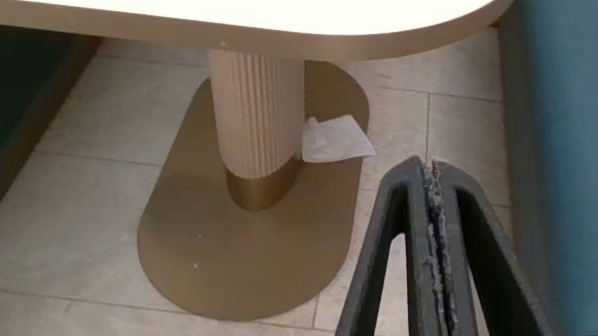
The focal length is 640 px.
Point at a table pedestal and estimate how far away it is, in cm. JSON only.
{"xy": [252, 209], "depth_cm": 118.2}
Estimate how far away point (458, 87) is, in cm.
144.7
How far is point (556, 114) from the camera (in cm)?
81.5
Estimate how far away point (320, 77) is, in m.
1.420
